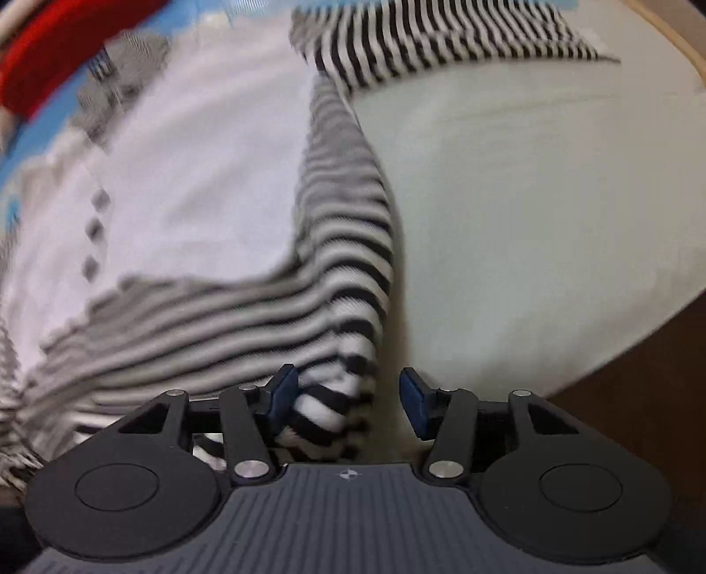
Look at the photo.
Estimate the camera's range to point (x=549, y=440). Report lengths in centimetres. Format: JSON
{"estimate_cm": 5.9}
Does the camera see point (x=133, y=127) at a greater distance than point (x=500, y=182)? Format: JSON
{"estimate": true}
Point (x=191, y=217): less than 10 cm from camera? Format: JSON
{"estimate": false}
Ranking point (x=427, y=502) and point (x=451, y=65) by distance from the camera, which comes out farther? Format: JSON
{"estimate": "point (x=451, y=65)"}
